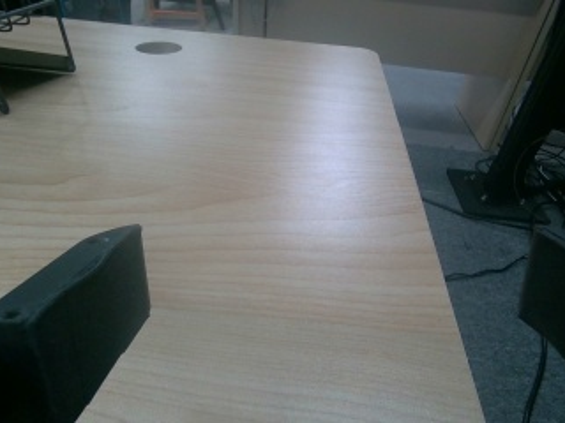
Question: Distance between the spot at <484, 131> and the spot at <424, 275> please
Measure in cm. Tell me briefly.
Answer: Straight line: 179.2 cm.

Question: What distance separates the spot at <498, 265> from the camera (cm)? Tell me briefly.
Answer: The camera is 109.9 cm from the spot at <498, 265>.

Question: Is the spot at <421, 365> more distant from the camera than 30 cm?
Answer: nope

